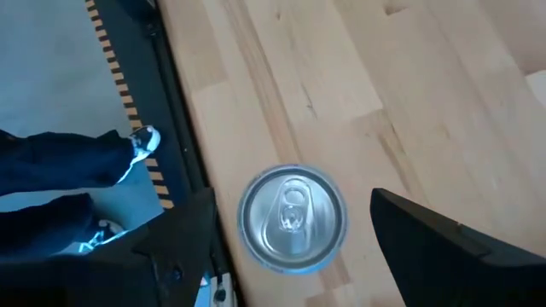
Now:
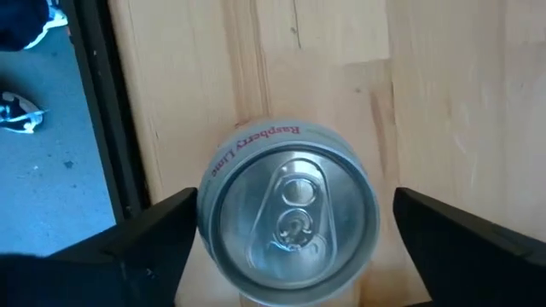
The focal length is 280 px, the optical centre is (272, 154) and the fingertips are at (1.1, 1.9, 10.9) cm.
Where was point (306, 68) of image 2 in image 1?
[324, 128]
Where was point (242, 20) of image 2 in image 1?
[274, 108]
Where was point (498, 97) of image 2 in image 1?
[485, 116]
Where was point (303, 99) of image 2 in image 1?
[327, 148]
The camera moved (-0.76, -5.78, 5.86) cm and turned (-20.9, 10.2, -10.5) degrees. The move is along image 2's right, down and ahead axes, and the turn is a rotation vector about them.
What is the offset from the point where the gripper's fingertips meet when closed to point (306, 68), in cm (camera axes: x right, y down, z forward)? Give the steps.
Match in image 1: (324, 128)
Lens distortion: small
Without the rotation = (324, 128) rotated by (20.9, -10.2, 10.5) degrees = (290, 25)
Parallax in y = 25 - 68 = -43 px
Pixels from centre = 25 - 154 = -129 px
Depth = (focal length * move down - pixels from centre * move ahead) / parallax = (280 * (-5.78) - (-129) * 5.86) / (-43) = (-1618.4 - (-755.94)) / (-43) = -862.46 / (-43) = 20.1 cm
Right of the camera = (x - centre x) * depth / focal length = (306 - 272) * 20.1 / 280 = 2.4 cm
Down from the camera = (y - centre y) * depth / focal length = (68 - 154) * 20.1 / 280 = -6.2 cm
Offset = (right, down, depth) - fingertips = (2.4, -6.2, 20.1) - (1.1, 1.9, 10.9) = (1.3, -8.1, 9.2) cm
Would closing now pinch that exact spot? no
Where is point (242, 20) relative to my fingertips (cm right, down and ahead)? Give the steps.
Match in image 1: (274, 108)
Lens distortion: small
Without the rotation = (274, 108) rotated by (20.9, -10.2, 10.5) degrees = (240, -14)
Parallax in y = -14 - 20 = -34 px
Pixels from centre = -14 - 154 = -168 px
Depth = (focal length * move down - pixels from centre * move ahead) / parallax = (280 * (-5.78) - (-168) * 5.86) / (-34) = (-1618.4 - (-984.48)) / (-34) = -633.92 / (-34) = 18.6 cm
Right of the camera = (x - centre x) * depth / focal length = (242 - 272) * 18.6 / 280 = -2.0 cm
Down from the camera = (y - centre y) * depth / focal length = (20 - 154) * 18.6 / 280 = -8.9 cm
Offset = (right, down, depth) - fingertips = (-2.0, -8.9, 18.6) - (1.1, 1.9, 10.9) = (-3.1, -10.8, 7.7) cm
Would closing now pinch that exact spot? no
